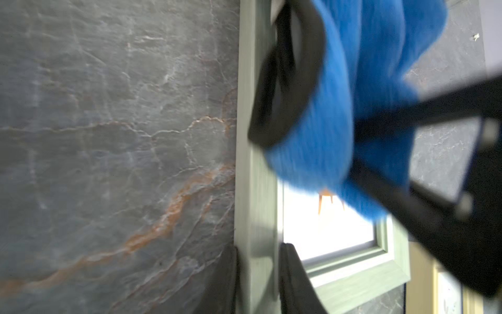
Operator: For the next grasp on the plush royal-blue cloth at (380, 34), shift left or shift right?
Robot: Right.
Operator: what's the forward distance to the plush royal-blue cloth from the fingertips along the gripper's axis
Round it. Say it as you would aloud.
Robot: Three centimetres.
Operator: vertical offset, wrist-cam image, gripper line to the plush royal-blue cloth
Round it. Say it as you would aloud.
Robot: Up: ten centimetres.
